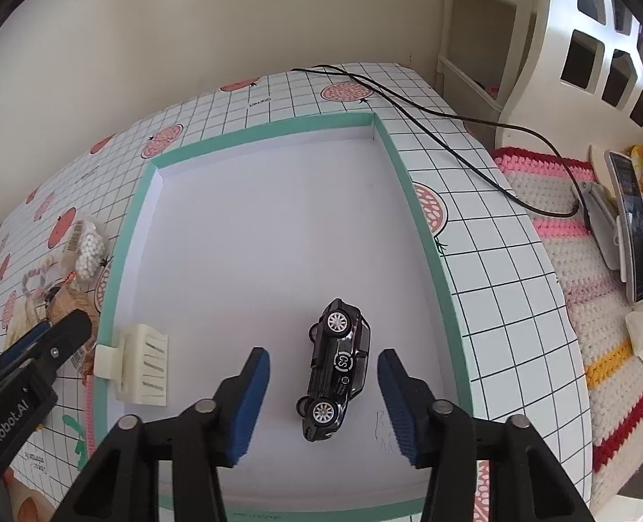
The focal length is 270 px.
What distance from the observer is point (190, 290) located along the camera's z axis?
22.1 cm

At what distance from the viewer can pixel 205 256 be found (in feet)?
0.77

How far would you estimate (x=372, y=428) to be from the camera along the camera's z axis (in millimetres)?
155

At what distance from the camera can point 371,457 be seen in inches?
5.70

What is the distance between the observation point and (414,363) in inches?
6.80

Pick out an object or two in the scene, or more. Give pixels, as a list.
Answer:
- glossy black toy car (338, 369)
- tray (423, 236)

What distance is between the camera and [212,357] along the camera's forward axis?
192 millimetres

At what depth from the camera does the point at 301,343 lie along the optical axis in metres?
0.19

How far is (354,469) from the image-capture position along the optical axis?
14.1 cm
